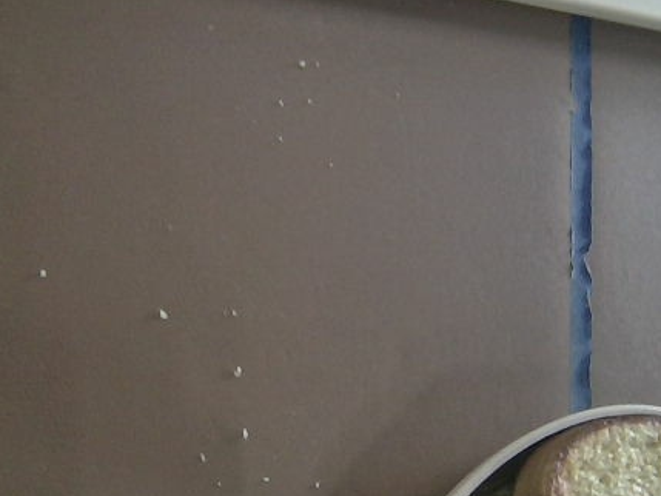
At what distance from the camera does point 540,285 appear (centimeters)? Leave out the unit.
25.7
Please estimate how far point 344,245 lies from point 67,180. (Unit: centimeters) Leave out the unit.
8.5
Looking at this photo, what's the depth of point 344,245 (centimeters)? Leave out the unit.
23.1
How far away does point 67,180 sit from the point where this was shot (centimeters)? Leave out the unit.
20.2
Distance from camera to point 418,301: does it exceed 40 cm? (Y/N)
N
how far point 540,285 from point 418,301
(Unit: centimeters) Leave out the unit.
5.0
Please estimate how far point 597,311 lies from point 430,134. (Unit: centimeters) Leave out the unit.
9.2
